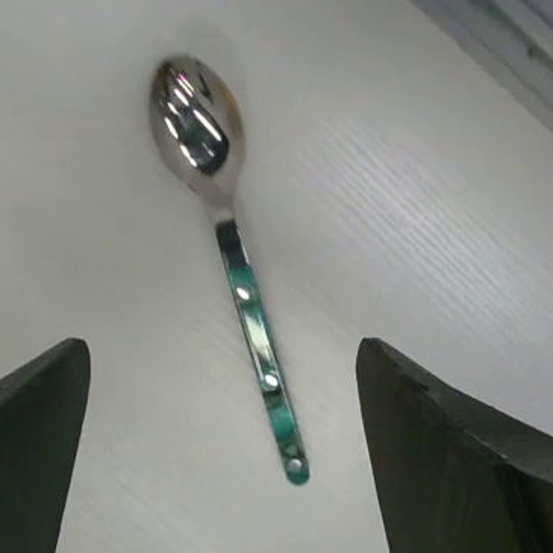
> what sideways move puts the gripper in line with the spoon at (x=194, y=114), in mm? Count right as positive.
-14
> Would the spoon at (x=194, y=114) remain out ahead of the end effector after it moves 72 millimetres forward? Write 1 for yes and 0 for no.
1
